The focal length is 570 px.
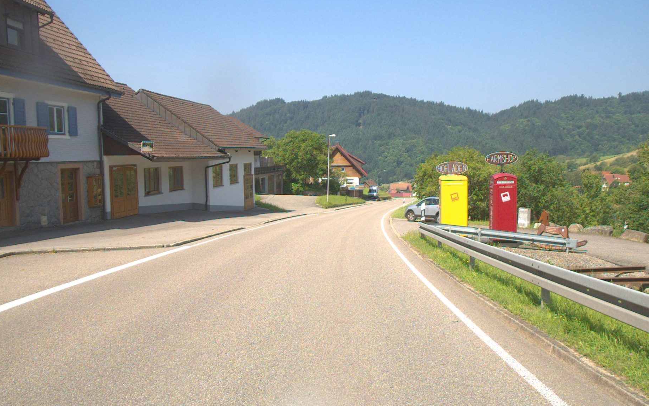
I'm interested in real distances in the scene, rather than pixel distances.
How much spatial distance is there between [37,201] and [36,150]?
108 inches

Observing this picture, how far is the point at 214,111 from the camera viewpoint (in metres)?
52.3

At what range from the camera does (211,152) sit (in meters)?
37.0

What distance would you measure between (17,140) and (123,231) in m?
5.57

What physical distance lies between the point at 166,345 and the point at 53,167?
67.2 ft

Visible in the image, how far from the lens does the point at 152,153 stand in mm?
27038

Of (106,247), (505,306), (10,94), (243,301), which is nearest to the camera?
(505,306)

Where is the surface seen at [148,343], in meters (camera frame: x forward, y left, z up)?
(6.17, 1.90, -1.45)

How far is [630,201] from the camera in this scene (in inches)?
1620

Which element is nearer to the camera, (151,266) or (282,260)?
(151,266)

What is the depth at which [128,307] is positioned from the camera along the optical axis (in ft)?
26.2

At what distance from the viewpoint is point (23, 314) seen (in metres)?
7.59

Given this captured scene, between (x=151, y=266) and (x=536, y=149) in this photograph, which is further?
(x=536, y=149)

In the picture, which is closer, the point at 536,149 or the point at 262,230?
the point at 262,230

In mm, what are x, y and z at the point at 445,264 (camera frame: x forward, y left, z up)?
(12422, -2632, -1283)

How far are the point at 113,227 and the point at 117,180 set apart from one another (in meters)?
4.36

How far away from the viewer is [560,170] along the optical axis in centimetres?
4216

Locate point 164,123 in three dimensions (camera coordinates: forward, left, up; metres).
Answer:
(37.56, 10.55, 4.96)

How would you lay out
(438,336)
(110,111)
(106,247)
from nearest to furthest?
(438,336) → (106,247) → (110,111)

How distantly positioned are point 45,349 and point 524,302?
5.95 m

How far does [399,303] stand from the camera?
8566 millimetres

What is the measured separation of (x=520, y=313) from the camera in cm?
735

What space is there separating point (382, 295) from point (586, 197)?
37205 millimetres
